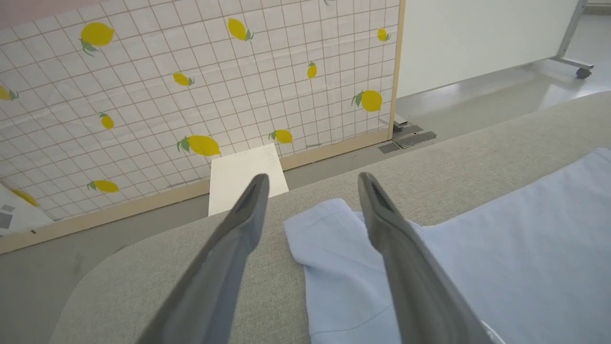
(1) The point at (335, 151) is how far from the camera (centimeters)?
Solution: The depth is 92.6 centimeters.
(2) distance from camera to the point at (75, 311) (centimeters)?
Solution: Depth: 26.0 centimeters.
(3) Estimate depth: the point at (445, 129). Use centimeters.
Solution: Approximately 99.0 centimeters.
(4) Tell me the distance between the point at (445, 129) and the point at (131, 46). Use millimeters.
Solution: 1120 millimeters
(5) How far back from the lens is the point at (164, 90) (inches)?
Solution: Approximately 24.5 inches.
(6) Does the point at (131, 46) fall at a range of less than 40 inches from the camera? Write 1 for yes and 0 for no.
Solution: 1
